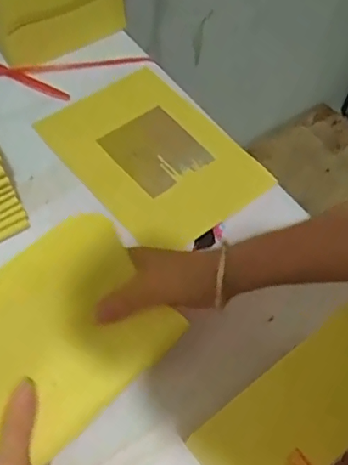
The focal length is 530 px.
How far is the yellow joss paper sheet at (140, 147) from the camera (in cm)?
56.9
